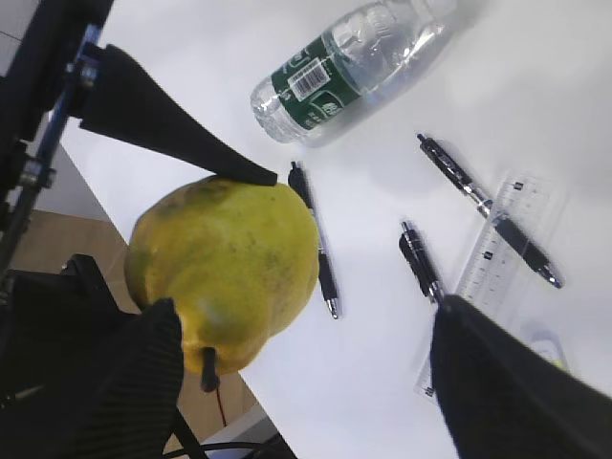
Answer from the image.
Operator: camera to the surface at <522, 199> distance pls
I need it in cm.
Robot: 32.0 cm
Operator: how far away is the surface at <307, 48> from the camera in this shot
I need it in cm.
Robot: 38.8 cm
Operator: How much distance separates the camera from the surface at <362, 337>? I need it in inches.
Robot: 14.6 in
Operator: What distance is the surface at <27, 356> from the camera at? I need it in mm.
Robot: 495 mm
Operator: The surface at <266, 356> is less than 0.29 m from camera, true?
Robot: no
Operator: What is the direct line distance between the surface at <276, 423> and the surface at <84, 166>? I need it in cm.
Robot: 45.6 cm
